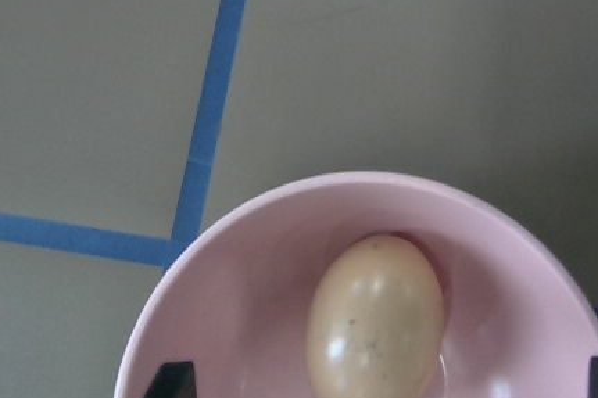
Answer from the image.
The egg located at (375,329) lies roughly 3.2 cm from the fingertips.
